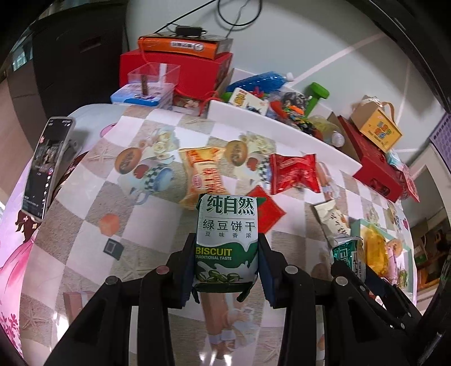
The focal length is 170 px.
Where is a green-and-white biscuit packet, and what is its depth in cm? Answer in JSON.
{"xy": [226, 257], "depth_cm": 10.0}
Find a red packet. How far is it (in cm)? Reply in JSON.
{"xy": [290, 171], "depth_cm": 24.4}
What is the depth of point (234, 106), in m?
0.316
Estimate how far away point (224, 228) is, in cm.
10.9
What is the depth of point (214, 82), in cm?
37.4
